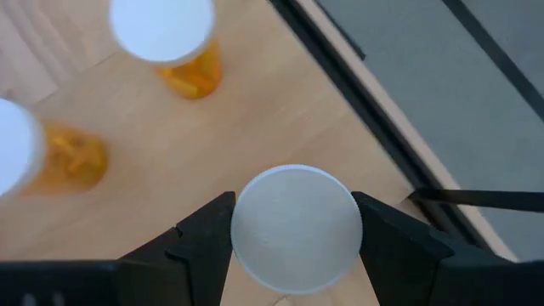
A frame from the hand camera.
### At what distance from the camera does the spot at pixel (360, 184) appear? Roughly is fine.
Roughly 0.19m from the viewpoint.

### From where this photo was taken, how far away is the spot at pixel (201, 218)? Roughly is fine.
It's about 0.08m away.

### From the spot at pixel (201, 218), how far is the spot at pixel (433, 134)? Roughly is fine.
Just about 0.84m.

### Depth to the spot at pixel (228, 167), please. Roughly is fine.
The depth is 0.19m.

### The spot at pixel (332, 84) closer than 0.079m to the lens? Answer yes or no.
No

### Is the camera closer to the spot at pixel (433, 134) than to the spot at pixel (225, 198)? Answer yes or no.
No

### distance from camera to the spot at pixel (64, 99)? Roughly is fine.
It's 0.18m away.

